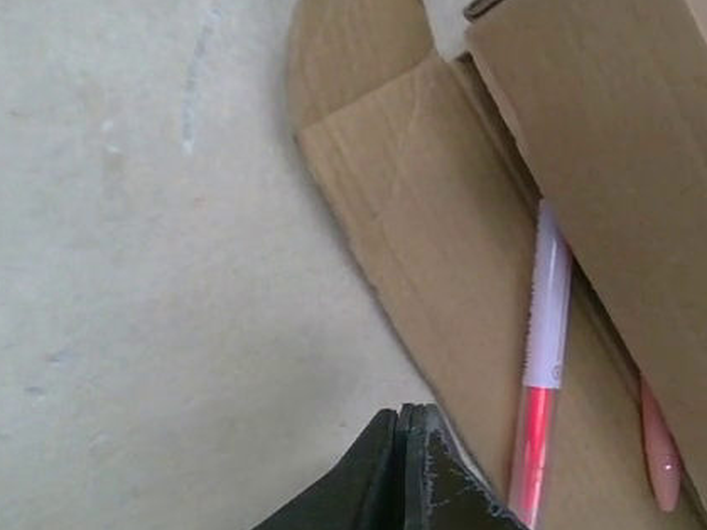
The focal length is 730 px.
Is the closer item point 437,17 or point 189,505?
point 189,505

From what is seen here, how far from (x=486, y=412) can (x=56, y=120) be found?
0.398ft

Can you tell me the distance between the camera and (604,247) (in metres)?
0.160

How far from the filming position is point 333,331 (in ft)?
0.581

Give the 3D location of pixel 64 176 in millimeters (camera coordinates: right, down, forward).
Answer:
(-61, -19, 165)

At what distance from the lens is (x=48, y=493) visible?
0.160 m

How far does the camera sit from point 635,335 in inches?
6.52

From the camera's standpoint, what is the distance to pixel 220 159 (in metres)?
0.173

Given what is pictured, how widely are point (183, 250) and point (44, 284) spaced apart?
0.029m

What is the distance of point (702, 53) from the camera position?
4.93 inches

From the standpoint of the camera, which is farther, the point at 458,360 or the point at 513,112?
the point at 458,360

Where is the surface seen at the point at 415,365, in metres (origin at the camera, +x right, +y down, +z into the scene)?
(0.016, 0.025, 0.182)

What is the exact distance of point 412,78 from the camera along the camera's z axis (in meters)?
0.186

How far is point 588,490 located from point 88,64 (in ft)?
0.533

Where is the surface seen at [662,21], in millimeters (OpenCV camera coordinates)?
(56, -44, 127)

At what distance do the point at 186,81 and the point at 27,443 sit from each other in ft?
0.281

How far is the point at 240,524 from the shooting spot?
0.169 m

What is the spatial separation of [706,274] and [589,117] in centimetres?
4.1

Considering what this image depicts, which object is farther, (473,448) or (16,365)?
(473,448)

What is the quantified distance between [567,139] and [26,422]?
0.129m

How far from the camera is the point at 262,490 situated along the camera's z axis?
171mm
